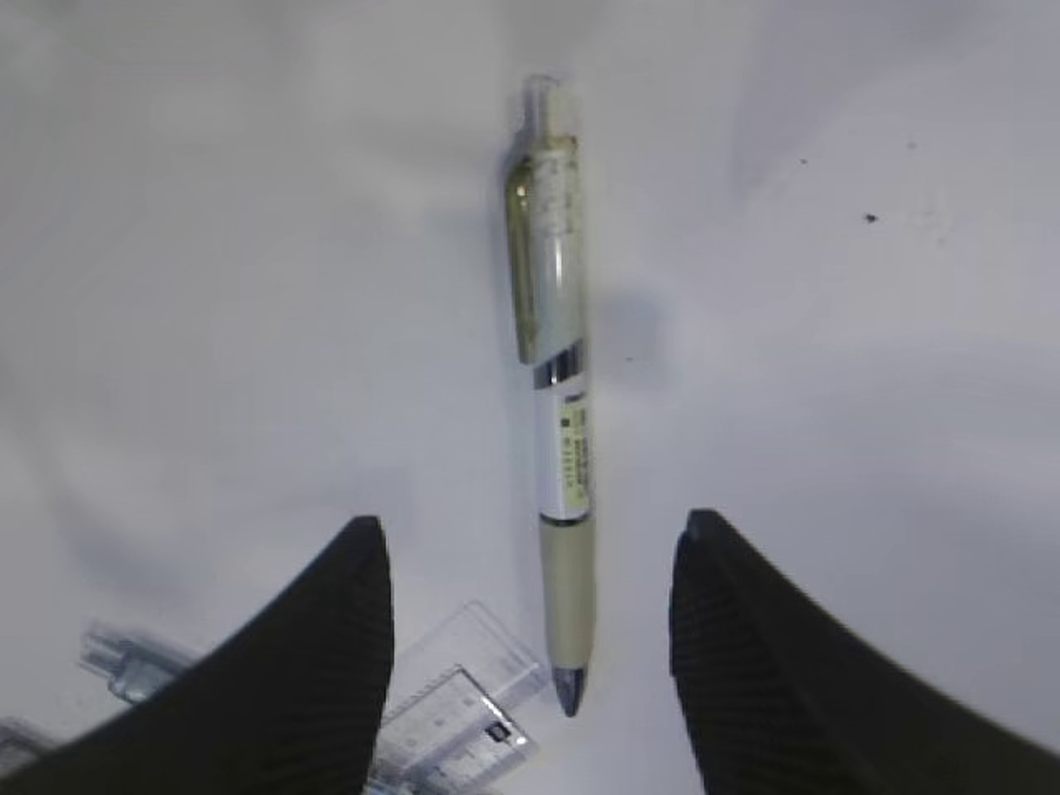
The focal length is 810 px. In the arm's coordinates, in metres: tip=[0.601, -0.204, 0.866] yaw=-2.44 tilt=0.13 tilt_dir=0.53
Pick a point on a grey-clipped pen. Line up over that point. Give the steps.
Grey-clipped pen: pixel (542, 194)
Spot straight below the gripper: (556, 376)
Error right in the image ~ -0.005 m
Error up in the image ~ 0.038 m
Image right, in the arm's axes = (cos(yaw), sin(yaw)) = (cos(-2.44), sin(-2.44)) = (-0.764, -0.645)
Image up, in the arm's axes = (-sin(yaw), cos(yaw)) = (0.645, -0.764)
Move = error right * image right + error up * image up = -0.005 * (-0.764, -0.645) + 0.038 * (0.645, -0.764) = (0.028, -0.026) m
New position = tip + move = (0.601, -0.204) + (0.028, -0.026) = (0.629, -0.230) m
Distance to move = sqrt(0.028**2 + (-0.026)**2) = 0.038 m
Lined up before the move (within 0.02 m)? 0.038 >= 0.02, so no
